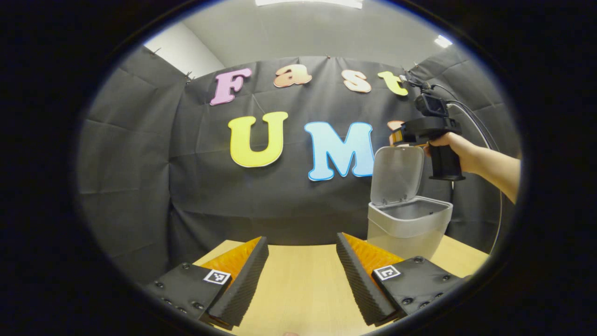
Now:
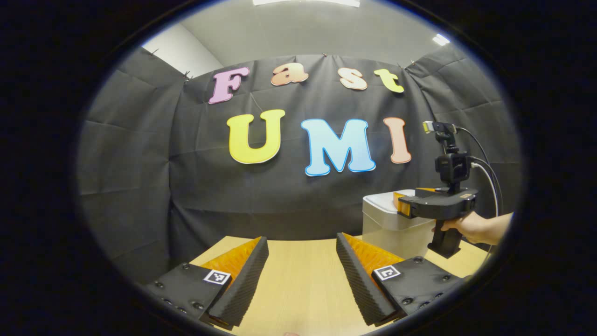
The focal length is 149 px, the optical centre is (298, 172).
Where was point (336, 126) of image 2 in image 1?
[340, 130]
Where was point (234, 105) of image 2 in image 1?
[236, 107]
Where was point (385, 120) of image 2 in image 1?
[389, 124]
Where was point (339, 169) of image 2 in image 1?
[343, 173]
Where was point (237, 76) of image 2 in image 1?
[239, 77]
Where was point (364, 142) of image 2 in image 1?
[368, 146]
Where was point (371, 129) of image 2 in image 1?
[375, 132]
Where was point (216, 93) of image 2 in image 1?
[217, 94]
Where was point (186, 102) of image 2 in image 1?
[187, 103]
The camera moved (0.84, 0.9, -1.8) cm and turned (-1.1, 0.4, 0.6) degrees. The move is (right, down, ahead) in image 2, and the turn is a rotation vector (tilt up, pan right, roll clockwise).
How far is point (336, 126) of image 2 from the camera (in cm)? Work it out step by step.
In image 1: (340, 130)
Lens distortion: too large to triangulate
Depth: about 76.3 cm
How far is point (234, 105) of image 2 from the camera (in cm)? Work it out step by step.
In image 1: (236, 107)
Lens distortion: too large to triangulate
Depth: about 77.6 cm
